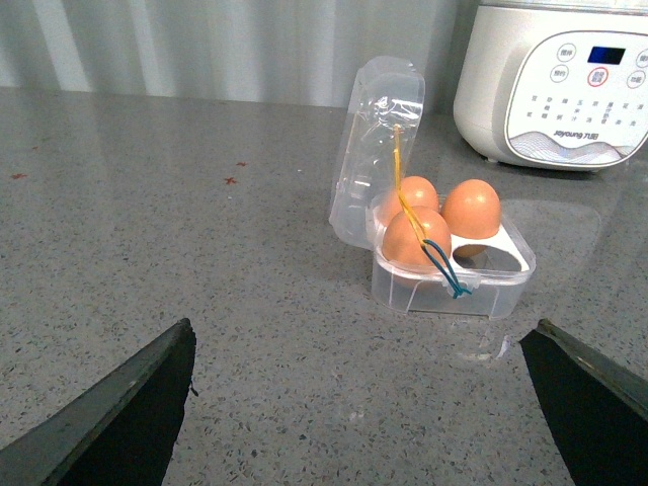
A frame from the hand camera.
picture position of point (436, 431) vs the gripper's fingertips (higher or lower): lower
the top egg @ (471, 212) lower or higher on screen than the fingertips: higher
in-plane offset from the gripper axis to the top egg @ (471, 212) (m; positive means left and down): [-0.10, 0.05]
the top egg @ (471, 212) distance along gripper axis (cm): 18
